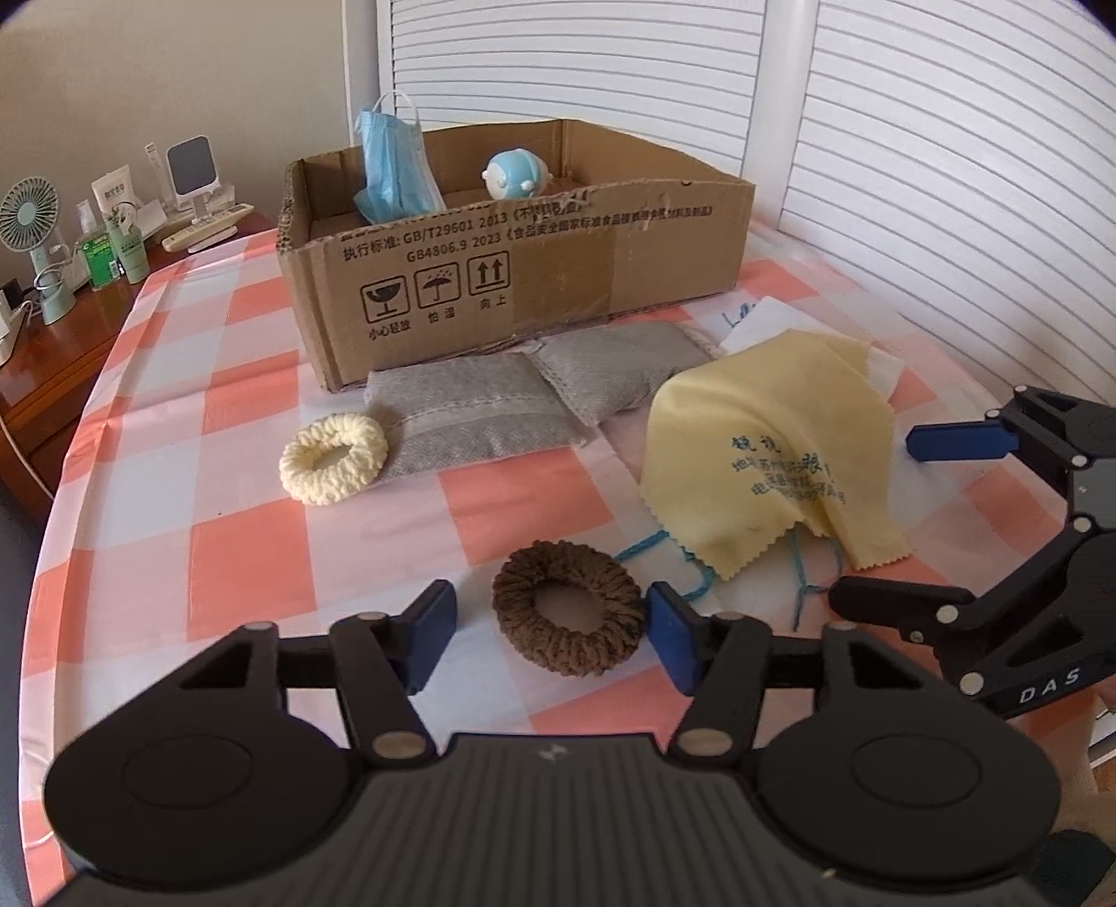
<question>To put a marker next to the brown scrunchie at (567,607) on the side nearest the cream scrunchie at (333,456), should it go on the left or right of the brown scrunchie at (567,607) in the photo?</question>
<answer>Left</answer>
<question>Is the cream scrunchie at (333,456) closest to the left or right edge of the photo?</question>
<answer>Left</answer>
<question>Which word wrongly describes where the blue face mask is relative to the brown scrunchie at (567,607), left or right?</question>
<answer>Right</answer>
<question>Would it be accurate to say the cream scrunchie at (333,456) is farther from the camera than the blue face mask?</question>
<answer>No</answer>
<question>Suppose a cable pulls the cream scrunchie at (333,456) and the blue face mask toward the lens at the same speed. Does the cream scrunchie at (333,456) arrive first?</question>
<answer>Yes</answer>
